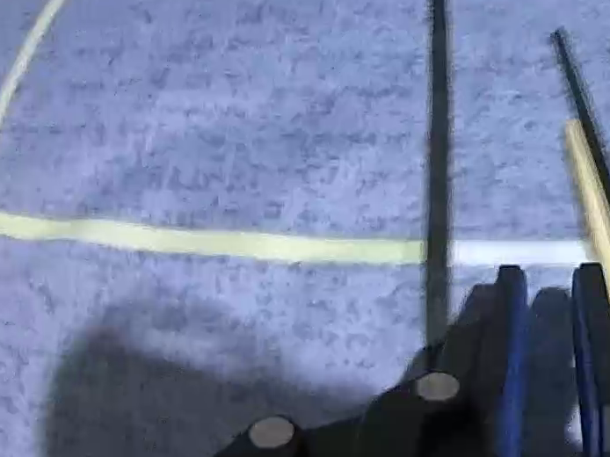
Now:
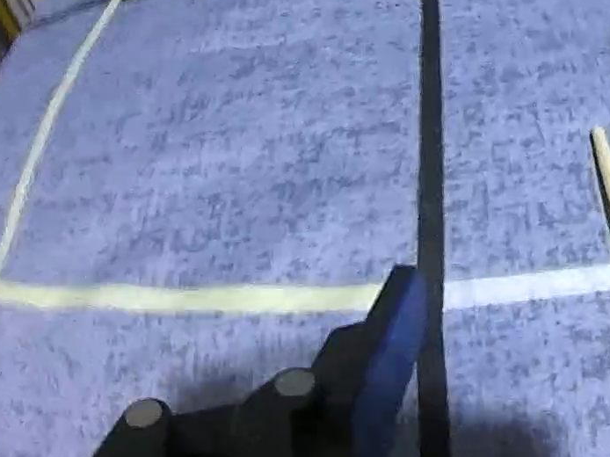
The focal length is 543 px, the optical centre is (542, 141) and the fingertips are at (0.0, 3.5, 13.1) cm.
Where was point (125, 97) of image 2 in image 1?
[121, 27]
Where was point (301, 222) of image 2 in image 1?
[311, 174]
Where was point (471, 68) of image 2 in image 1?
[479, 46]
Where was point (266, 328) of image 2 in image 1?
[274, 275]
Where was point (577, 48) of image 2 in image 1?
[575, 44]
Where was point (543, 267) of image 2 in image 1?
[543, 237]
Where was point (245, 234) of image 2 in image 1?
[251, 179]
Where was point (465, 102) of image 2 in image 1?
[473, 78]
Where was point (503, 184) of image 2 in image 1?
[507, 158]
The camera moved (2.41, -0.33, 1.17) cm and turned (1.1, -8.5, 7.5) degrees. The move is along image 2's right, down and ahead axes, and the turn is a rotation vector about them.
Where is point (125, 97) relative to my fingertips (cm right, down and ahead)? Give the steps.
Same point in image 1: (121, 27)
Lens distortion: significant, but it mostly cancels in the depth
Corrected for the turn = (121, 27) rotated by (-1.1, 8.5, -7.5) degrees = (229, 94)
Parallax in x = 229 - 125 = 104 px
Pixels from centre = 229 - 542 = -313 px
Depth = (focal length · move right - pixels from centre · move ahead) / parallax = (543 · 2.41 - (-313) · 1.17) / 104 = (1308.63 - (-366.21)) / 104 = 1674.84 / 104 = 16.1 cm
Right of the camera ≈ -15.9 cm
Down from the camera ≈ -1.7 cm
From the fingertips = (right, down, depth) - fingertips = (-15.9, -1.7, 16.1) - (0.0, 3.5, 13.1) = (-15.9, -5.2, 3.0) cm
Between the fingers? no
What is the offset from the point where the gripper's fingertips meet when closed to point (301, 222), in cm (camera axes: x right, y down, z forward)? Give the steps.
Same point in image 1: (311, 174)
Lens distortion: significant, but it mostly cancels in the depth
Corrected for the turn = (311, 174) rotated by (-1.1, 8.5, -7.5) degrees = (407, 206)
Parallax in x = 407 - 301 = 106 px
Pixels from centre = 407 - 542 = -135 px
Depth = (focal length · move right - pixels from centre · move ahead) / parallax = (543 · 2.41 - (-135) · 1.17) / 106 = (1308.63 - (-157.95)) / 106 = 1466.58 / 106 = 13.8 cm
Right of the camera ≈ -6.7 cm
Down from the camera ≈ 2.3 cm
From the fingertips = (right, down, depth) - fingertips = (-6.7, 2.3, 13.8) - (0.0, 3.5, 13.1) = (-6.7, -1.2, 0.7) cm
Between the fingers? no
